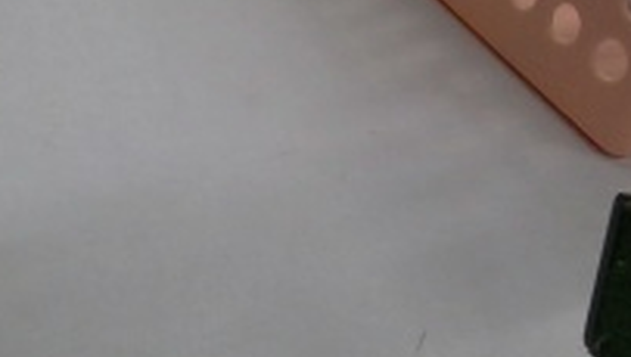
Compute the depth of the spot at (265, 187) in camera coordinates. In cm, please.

about 17.6 centimeters

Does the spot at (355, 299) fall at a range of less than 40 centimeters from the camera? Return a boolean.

true

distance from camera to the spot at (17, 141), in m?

about 0.177 meters

